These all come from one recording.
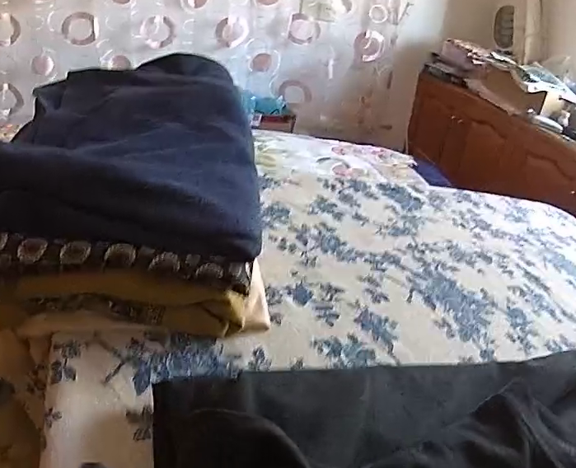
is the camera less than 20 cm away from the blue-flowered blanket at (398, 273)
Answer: no
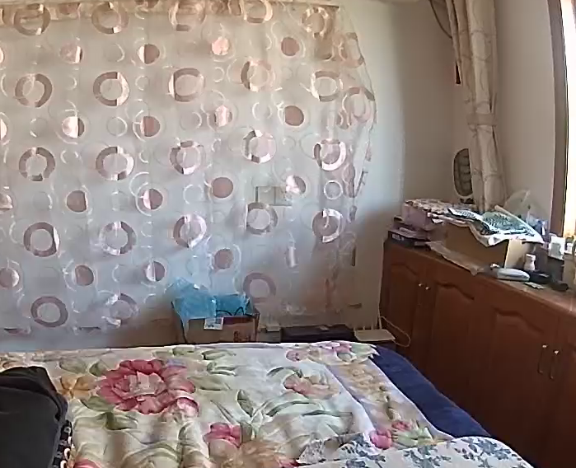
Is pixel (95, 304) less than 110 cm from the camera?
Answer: no
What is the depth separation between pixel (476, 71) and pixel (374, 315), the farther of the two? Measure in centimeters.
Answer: 36 cm
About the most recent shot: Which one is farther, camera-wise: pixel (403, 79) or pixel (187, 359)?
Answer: pixel (403, 79)
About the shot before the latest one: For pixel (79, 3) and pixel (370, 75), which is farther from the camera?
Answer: pixel (370, 75)
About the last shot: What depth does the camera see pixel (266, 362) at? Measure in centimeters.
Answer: 142 cm
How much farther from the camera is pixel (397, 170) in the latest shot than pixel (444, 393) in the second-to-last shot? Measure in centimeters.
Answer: 220 cm
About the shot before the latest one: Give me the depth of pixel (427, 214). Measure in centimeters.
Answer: 54 cm
